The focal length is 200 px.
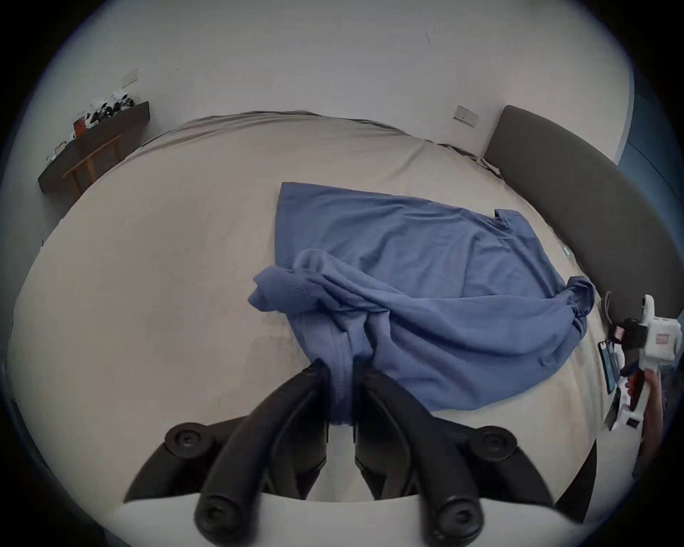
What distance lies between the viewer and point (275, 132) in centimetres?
54.2

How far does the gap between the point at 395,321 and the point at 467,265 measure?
164 mm

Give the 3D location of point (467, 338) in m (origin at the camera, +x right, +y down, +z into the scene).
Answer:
(0.121, 0.062, 0.167)

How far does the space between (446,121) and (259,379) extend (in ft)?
4.791

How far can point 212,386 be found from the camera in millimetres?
120

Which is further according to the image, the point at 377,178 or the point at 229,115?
the point at 229,115

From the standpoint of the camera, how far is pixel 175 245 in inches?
7.70

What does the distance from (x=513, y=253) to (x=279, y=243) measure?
1.385 feet

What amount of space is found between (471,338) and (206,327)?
0.815 feet

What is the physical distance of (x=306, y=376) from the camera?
0.285 ft

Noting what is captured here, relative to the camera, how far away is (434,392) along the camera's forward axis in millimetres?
143

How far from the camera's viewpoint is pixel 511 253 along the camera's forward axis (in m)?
0.309

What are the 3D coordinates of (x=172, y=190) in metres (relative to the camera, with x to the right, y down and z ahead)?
(-0.314, -0.155, 0.268)

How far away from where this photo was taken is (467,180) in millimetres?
566

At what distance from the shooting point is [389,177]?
408 mm

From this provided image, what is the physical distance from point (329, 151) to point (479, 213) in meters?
0.403

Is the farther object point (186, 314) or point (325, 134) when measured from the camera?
point (325, 134)

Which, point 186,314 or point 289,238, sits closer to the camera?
point 186,314

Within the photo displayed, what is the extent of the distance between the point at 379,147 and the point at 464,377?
0.663 metres

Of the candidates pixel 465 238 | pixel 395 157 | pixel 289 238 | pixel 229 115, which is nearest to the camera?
pixel 289 238

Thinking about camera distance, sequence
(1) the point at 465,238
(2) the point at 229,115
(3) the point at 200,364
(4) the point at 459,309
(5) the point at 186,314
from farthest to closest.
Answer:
1. (2) the point at 229,115
2. (1) the point at 465,238
3. (4) the point at 459,309
4. (5) the point at 186,314
5. (3) the point at 200,364

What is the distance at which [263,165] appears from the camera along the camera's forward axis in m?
0.358

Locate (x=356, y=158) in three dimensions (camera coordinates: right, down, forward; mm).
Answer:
(35, -291, 455)
